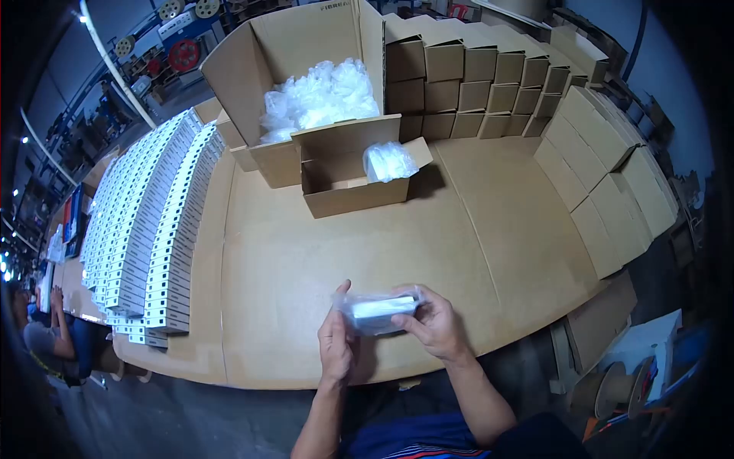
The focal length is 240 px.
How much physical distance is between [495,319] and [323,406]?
1.178 ft

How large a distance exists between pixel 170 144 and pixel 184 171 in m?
0.107

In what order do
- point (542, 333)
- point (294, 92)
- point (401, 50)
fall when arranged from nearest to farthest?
point (401, 50) < point (294, 92) < point (542, 333)

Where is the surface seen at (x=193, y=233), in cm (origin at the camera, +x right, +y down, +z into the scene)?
(-46.2, 0.9, 52.9)

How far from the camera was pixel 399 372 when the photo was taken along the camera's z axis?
37.1 cm

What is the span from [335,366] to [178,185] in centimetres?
62.9

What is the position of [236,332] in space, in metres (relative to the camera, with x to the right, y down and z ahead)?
(-0.273, 0.225, 0.431)

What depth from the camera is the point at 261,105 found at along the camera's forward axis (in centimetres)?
48.8

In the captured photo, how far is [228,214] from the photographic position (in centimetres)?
57.2

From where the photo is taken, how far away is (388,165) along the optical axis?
0.457 m

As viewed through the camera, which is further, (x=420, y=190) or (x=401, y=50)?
(x=420, y=190)

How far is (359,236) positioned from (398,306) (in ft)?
0.784

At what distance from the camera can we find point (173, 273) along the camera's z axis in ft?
1.392

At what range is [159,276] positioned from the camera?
0.401m

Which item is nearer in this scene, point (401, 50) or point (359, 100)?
point (401, 50)

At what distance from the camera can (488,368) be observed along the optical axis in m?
1.103

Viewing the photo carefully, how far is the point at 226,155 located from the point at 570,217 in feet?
3.558

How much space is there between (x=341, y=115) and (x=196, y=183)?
0.458m

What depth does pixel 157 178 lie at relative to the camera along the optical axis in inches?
18.33

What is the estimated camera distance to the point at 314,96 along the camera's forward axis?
525 millimetres

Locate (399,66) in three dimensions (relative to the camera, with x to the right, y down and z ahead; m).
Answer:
(0.081, -0.345, 0.408)

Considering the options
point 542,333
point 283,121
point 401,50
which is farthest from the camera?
point 542,333
